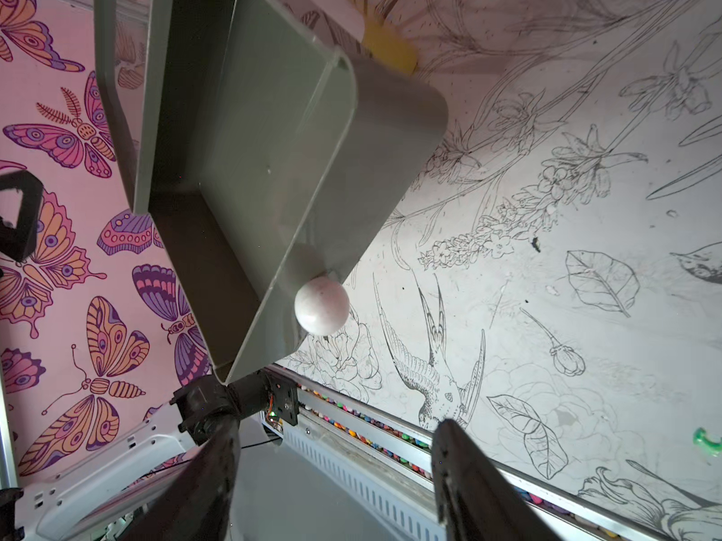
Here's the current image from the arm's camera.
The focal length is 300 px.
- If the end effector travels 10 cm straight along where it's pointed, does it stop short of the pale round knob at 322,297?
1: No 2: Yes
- 1
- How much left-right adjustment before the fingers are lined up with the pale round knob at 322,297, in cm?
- 0.8 cm to the left
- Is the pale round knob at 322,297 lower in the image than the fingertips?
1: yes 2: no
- 2
